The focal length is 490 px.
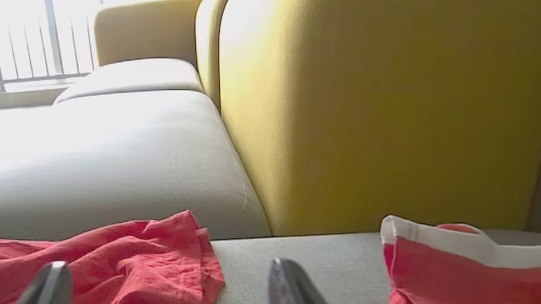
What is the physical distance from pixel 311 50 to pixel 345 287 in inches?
12.46

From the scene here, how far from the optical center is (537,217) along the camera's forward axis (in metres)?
0.700

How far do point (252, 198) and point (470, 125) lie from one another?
29.7 cm

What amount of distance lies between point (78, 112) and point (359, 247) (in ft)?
3.395

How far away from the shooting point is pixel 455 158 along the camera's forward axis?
0.660 metres

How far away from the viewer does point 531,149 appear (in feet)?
2.220

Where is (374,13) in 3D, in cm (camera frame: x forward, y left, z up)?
(61.8, -11.1, 15.1)

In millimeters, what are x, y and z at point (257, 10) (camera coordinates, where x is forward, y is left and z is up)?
(918, 27, 242)

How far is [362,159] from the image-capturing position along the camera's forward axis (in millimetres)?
647

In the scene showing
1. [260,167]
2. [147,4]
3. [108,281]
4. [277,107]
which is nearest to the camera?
[108,281]

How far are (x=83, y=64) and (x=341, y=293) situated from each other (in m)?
3.980

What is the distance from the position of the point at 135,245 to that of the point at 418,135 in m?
0.382

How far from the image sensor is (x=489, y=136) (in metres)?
0.660

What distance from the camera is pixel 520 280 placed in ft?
1.115

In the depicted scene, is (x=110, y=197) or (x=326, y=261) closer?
(x=326, y=261)

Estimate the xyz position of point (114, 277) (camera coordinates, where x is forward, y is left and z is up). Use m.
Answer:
(0.371, 0.123, -0.099)

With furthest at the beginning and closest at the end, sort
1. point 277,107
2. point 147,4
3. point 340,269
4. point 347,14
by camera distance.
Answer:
point 147,4 > point 277,107 > point 347,14 > point 340,269

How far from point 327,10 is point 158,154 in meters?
0.393

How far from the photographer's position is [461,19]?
24.62 inches

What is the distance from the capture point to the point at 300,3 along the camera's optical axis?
0.652 meters

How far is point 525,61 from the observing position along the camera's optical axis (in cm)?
64.3

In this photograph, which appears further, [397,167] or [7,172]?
[7,172]
